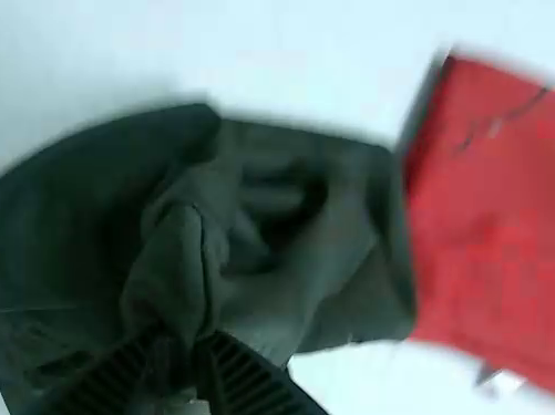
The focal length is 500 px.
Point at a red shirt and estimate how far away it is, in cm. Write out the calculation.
Pixel: (484, 219)
Edges: (476, 59), (476, 355)
Apparent span = 355 − 59 = 296 px
Physical span ≈ 14.4 cm
Distance = focal length × physical span / apparent span = 500 × 14.4 / 296 = 24.3 cm
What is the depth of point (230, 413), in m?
0.098
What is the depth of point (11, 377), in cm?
20.0
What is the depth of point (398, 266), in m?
0.220
